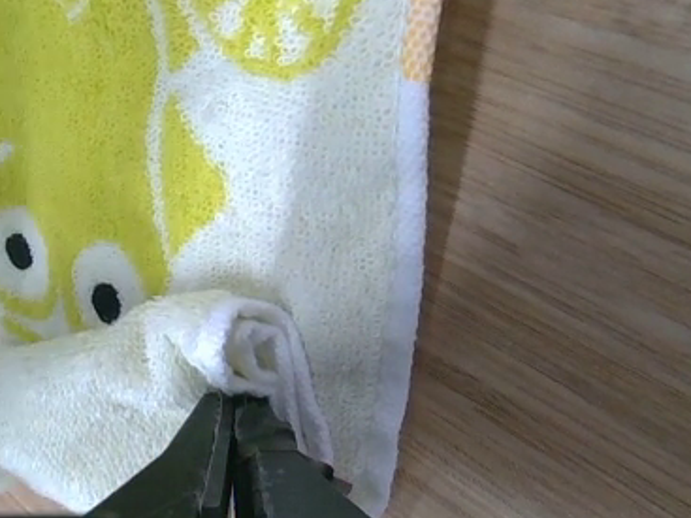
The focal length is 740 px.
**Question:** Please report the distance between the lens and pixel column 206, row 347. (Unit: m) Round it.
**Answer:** 0.13 m

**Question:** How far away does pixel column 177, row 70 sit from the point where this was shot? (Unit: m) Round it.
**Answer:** 0.14 m

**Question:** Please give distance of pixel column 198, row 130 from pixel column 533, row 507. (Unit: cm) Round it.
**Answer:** 9 cm

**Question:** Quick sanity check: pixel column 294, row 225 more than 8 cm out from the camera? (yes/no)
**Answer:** yes

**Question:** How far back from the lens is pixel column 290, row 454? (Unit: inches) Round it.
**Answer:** 4 in

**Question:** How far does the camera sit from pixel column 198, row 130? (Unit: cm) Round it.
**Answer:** 14 cm

